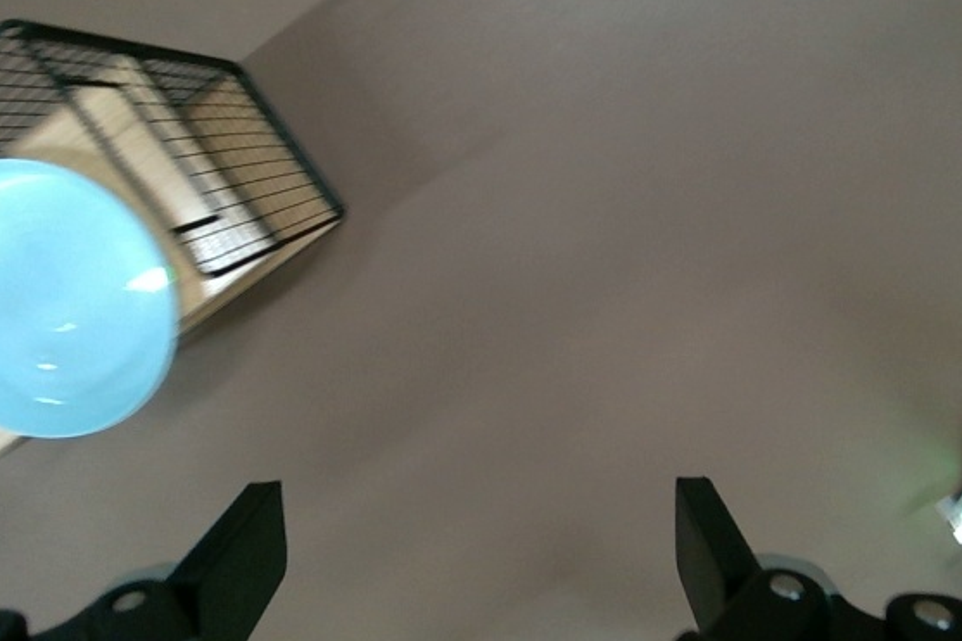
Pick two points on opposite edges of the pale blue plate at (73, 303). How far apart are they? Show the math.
Physical span ≈ 17.2 cm
Opposite edges: (72, 171), (72, 436)
Span in pixels = 436 - 171 = 265 px
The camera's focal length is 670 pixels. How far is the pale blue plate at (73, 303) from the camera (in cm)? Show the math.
Depth = focal length · physical span / span in pixels = 670 · 17.2 / 265 = 43.5 cm
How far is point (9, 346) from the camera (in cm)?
43.2
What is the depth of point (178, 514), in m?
0.65
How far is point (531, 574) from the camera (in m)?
0.65
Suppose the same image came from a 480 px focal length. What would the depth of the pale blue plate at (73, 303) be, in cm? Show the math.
Depth = focal length · physical span / span in pixels = 480 · 17.2 / 265 = 31.2 cm
